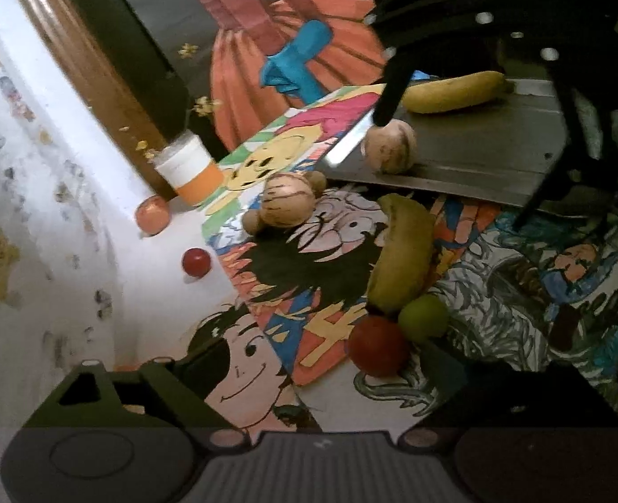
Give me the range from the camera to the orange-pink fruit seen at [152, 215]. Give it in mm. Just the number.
505
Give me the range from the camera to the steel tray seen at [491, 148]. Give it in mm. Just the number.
248
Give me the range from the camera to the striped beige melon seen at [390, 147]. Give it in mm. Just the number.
259
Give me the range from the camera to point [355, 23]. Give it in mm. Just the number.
782
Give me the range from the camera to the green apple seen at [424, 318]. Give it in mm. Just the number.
150
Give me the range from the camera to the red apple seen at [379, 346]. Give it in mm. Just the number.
150
